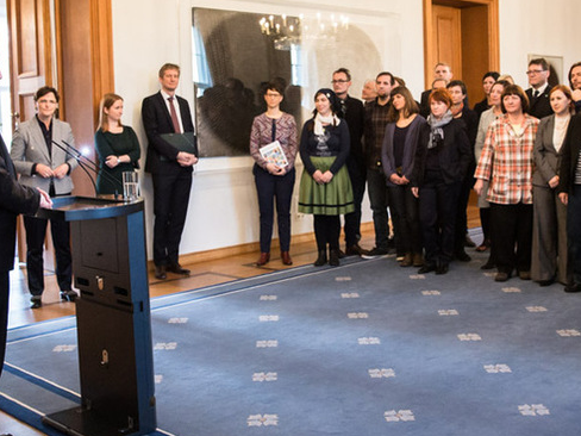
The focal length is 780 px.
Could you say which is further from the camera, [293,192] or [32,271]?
[293,192]

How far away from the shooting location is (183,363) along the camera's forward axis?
13.4ft

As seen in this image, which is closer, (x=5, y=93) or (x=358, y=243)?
(x=358, y=243)

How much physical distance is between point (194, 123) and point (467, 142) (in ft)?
7.41

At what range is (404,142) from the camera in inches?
245

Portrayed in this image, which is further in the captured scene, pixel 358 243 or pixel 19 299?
pixel 358 243

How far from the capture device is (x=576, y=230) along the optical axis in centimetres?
530

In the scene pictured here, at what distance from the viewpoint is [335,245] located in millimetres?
6499

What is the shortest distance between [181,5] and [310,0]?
154cm

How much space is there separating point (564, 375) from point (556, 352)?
0.38 m

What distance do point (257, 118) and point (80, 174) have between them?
153 cm

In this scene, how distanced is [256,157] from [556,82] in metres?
5.51

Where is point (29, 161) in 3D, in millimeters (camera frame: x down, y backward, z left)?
(-387, -5301, 1774)

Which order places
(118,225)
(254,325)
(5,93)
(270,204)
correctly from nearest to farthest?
(118,225) → (254,325) → (270,204) → (5,93)

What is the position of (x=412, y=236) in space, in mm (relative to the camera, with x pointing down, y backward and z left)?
(147, -6370, -996)

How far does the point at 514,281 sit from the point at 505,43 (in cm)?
502

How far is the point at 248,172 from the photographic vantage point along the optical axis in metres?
7.05

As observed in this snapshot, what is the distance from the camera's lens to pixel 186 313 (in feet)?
16.6

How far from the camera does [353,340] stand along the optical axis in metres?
4.38

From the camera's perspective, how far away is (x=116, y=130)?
5707 mm

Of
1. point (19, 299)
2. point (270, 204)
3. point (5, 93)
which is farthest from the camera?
point (5, 93)

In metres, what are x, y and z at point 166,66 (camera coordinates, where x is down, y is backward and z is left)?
(-1.18, -6.00, 0.96)

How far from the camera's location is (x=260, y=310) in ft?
16.7
